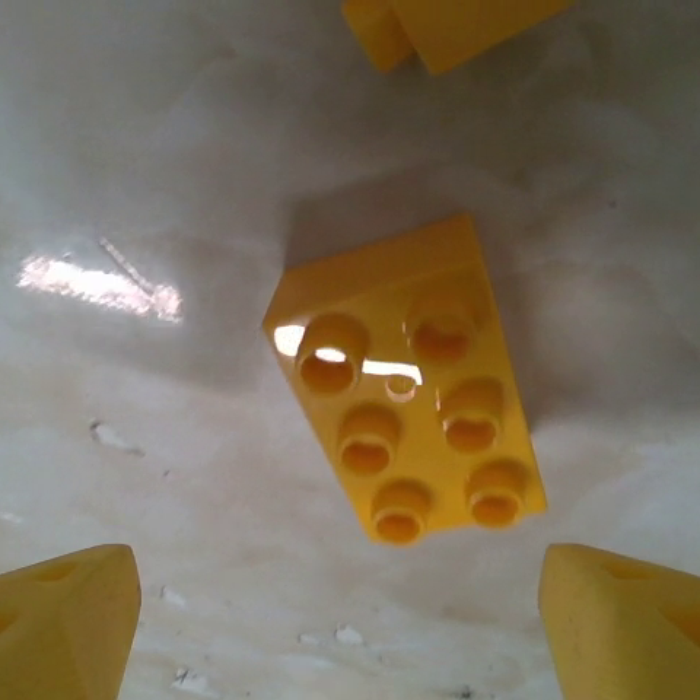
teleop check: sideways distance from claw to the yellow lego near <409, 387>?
0.4 in right
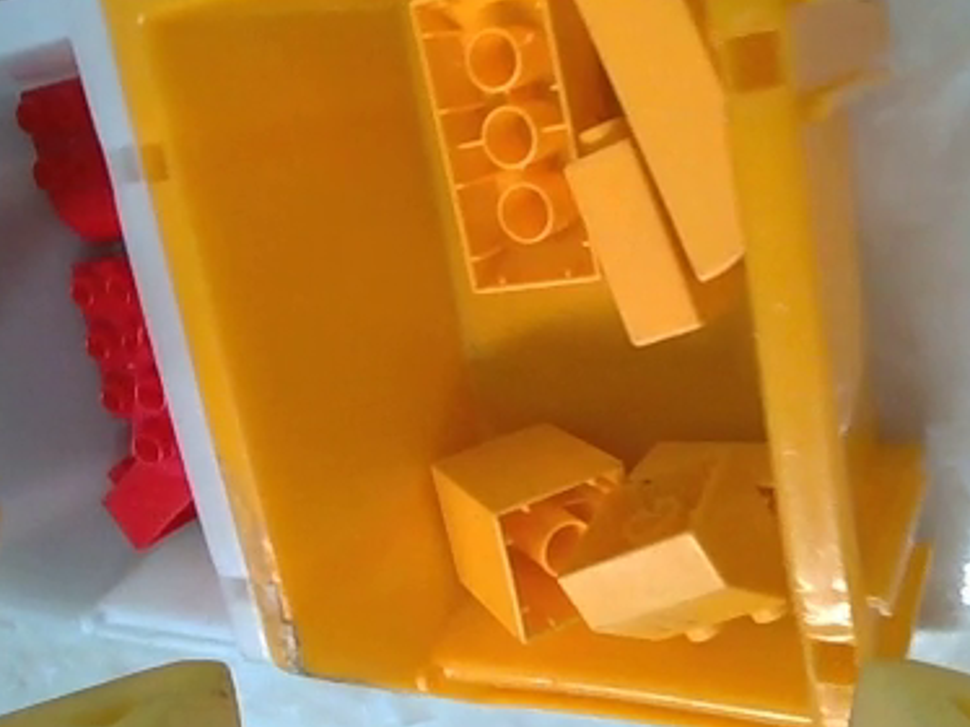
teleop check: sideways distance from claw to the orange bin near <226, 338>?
2.3 in left
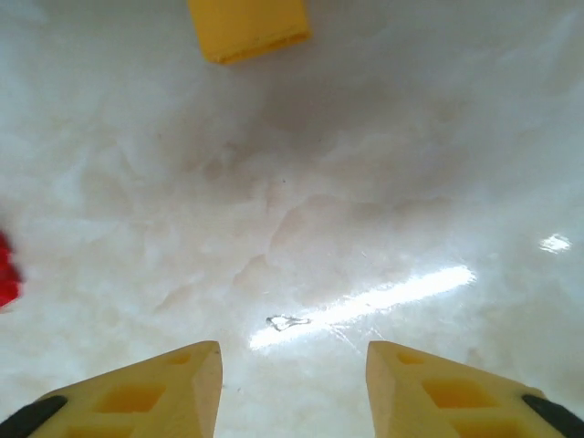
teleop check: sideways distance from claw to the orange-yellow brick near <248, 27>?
0.5 in left
